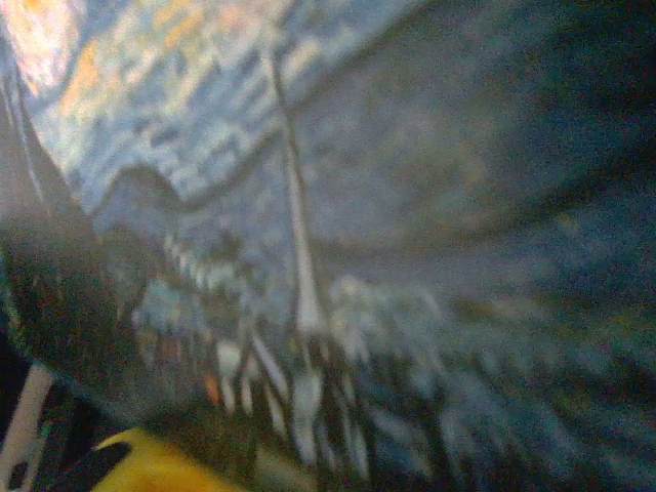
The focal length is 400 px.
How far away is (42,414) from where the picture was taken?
0.13m
